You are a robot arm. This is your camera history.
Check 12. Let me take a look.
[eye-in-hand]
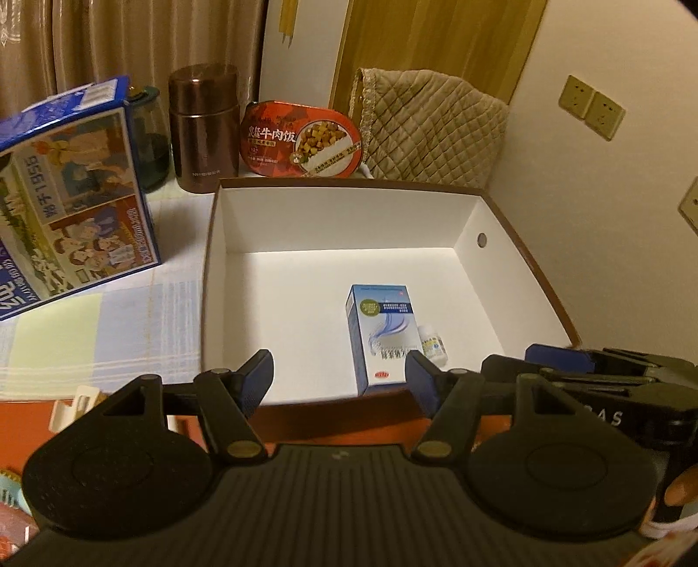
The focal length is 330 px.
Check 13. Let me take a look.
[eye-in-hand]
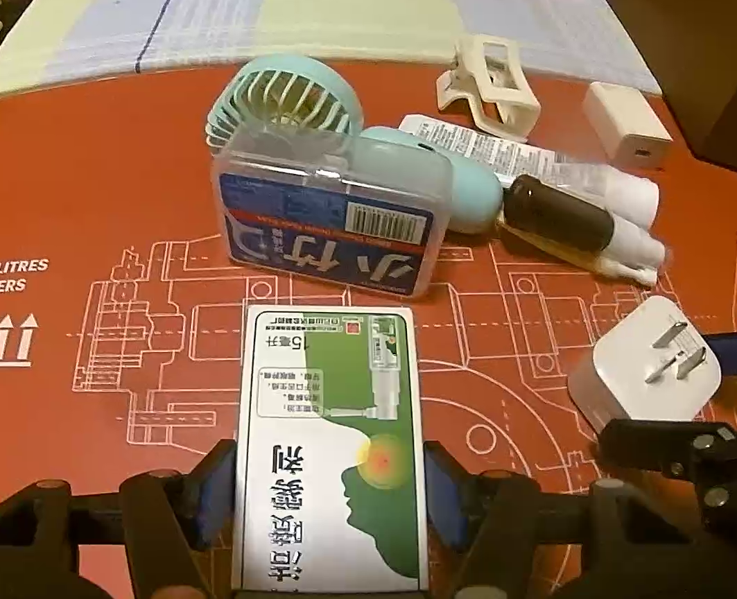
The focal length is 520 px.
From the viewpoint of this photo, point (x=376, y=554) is 12 centimetres away.
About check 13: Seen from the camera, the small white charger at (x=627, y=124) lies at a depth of 26 centimetres.
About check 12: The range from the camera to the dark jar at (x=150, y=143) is 42 centimetres.
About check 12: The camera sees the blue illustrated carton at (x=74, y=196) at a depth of 24 centimetres.
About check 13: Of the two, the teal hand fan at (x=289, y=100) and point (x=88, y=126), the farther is point (x=88, y=126).
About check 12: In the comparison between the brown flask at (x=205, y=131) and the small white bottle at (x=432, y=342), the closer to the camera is the small white bottle.
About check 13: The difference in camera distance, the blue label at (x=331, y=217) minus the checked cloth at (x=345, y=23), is -14 centimetres.
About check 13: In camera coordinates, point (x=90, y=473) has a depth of 16 centimetres.
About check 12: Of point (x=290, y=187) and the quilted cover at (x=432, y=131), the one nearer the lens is point (x=290, y=187).
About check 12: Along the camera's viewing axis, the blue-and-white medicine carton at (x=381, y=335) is 32 centimetres out.
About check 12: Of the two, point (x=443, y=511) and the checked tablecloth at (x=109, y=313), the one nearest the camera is point (x=443, y=511).
